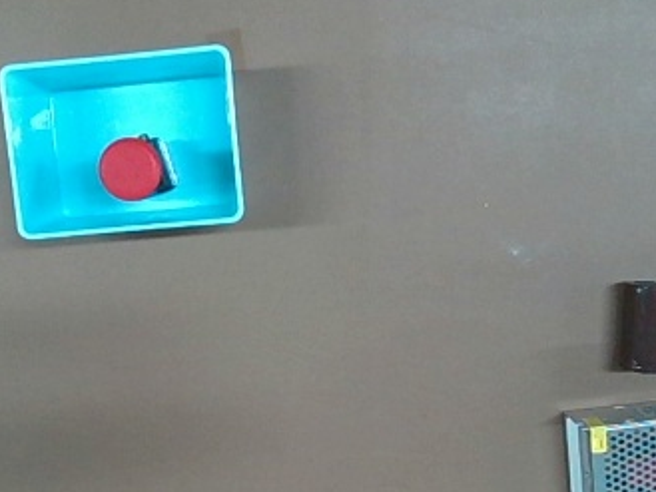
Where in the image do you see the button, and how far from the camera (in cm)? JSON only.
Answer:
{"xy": [130, 166], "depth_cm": 46.7}

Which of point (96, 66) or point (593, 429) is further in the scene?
point (593, 429)

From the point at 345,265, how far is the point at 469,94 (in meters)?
0.146

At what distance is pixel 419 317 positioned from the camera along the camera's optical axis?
0.563m

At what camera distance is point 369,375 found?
565mm

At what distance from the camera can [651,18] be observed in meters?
0.551

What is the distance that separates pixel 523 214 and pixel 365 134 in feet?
0.408

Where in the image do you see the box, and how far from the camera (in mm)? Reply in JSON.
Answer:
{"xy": [44, 114], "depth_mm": 522}

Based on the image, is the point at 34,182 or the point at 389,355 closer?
the point at 34,182

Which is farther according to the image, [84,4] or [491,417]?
[491,417]

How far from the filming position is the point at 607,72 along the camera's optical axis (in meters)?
0.553

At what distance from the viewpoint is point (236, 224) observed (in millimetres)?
549

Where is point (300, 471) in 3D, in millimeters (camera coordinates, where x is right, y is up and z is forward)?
(-21, -168, 569)

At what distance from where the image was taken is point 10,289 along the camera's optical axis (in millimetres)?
545

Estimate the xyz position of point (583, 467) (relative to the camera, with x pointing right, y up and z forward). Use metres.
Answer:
(0.180, -0.158, 0.558)

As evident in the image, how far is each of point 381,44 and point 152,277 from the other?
229 mm

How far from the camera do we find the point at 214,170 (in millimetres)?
546

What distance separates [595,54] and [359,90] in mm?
162

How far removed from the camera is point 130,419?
55.9 cm
